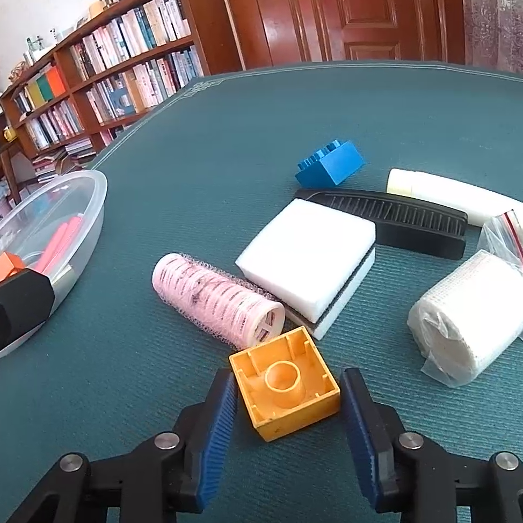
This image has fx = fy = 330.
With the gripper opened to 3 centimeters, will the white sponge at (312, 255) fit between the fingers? no
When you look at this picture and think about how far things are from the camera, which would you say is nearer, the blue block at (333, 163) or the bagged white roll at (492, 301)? The bagged white roll is closer.
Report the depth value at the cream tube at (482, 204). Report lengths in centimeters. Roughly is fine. Its depth is about 15 centimeters.
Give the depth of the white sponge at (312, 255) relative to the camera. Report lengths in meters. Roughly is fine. 0.14 meters.
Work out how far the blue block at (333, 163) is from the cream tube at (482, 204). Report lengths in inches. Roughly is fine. I get 4 inches.
